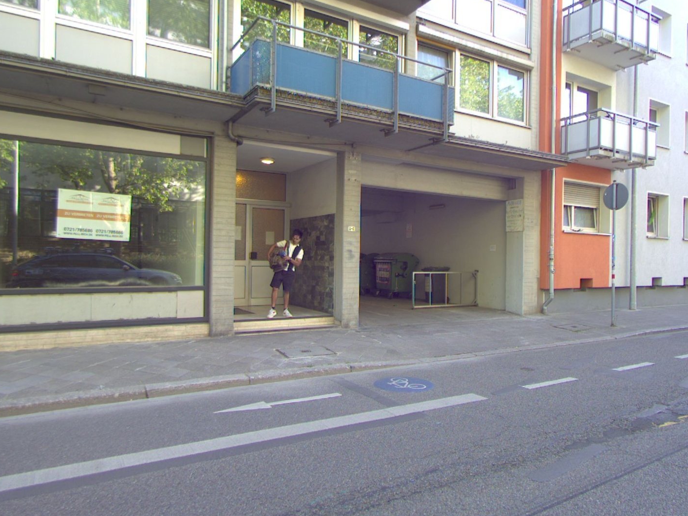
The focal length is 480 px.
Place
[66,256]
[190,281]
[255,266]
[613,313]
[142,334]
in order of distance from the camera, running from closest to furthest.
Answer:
[142,334] < [190,281] < [255,266] < [613,313] < [66,256]

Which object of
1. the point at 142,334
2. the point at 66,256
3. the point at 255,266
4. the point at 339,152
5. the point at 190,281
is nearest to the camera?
the point at 142,334

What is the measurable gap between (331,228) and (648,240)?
11034 millimetres

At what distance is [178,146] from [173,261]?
10.1 feet

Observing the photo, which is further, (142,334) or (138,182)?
(138,182)

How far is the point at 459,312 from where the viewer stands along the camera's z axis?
11.4 m

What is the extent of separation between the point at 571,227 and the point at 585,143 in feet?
7.19

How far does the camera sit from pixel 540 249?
40.5 ft

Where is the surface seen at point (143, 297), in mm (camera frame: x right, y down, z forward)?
(-3232, 613, 7700)

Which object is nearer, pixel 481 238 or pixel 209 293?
pixel 209 293

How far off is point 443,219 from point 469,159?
12.3ft

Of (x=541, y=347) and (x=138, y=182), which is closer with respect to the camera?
(x=541, y=347)

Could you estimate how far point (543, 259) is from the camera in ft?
40.4

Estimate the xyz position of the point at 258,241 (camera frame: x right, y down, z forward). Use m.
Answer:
(-1.99, -0.37, 11.21)

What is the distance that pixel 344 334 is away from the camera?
8.74 m

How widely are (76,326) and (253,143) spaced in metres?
4.20

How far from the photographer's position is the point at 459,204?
14184 mm

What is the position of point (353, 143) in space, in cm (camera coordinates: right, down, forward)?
(19, -220, 953)

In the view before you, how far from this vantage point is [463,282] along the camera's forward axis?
46.0ft

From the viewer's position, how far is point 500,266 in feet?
42.3

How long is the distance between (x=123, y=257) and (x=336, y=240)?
1341 centimetres

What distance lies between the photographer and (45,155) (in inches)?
322

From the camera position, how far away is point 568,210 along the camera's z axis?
1337 centimetres
